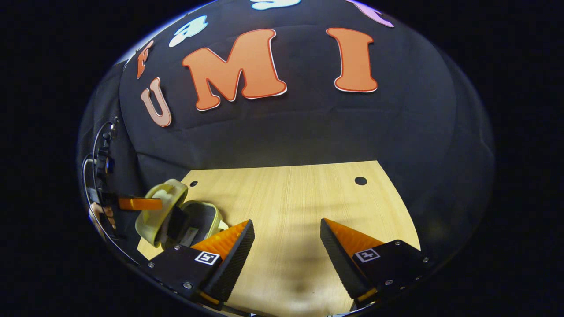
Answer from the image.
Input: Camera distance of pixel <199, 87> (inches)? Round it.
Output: ~16 inches
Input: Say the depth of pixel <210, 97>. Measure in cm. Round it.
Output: ~43 centimetres
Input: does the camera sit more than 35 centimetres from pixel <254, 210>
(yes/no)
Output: yes
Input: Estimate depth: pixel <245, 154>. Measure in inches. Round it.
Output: ~26 inches
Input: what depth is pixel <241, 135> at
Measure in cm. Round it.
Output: ~58 centimetres
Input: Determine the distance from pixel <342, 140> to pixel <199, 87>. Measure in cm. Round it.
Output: ~62 centimetres
